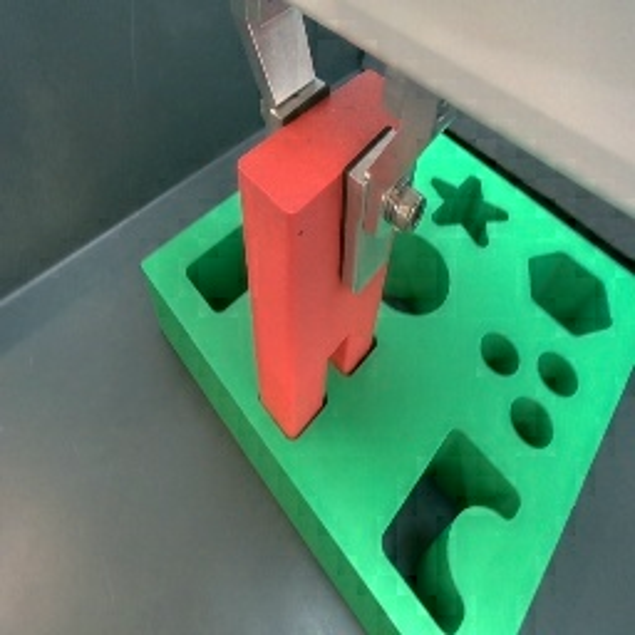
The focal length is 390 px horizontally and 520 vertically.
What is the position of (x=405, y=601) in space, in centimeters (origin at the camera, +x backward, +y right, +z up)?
(-15.0, 3.7, -8.4)

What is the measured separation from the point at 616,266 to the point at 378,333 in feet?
0.537

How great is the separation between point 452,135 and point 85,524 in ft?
1.290

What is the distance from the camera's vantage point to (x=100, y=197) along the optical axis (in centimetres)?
28.9

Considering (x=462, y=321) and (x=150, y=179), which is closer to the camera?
(x=462, y=321)

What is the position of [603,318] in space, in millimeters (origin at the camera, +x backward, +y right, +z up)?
(-232, 177, -1)

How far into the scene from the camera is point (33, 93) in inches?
9.43

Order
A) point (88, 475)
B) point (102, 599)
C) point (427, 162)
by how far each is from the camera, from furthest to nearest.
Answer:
point (427, 162) > point (88, 475) > point (102, 599)

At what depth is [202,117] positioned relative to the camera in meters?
0.328

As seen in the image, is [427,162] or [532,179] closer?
[427,162]

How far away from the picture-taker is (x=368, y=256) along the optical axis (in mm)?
131

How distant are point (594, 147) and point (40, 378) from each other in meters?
0.281

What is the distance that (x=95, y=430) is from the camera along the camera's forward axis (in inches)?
8.86

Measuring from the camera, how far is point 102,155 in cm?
28.1

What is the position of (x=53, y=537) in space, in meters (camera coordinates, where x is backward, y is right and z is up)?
(-0.198, -0.133, -0.085)

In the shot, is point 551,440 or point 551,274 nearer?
point 551,440

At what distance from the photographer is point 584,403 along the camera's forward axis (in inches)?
7.77

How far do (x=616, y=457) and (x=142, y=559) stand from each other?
0.279 m

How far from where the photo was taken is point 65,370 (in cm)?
24.2

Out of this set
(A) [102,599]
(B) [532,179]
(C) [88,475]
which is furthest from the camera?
(B) [532,179]

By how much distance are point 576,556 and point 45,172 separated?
369 millimetres

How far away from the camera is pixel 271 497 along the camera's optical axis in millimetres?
214

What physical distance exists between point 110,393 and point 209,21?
227 millimetres
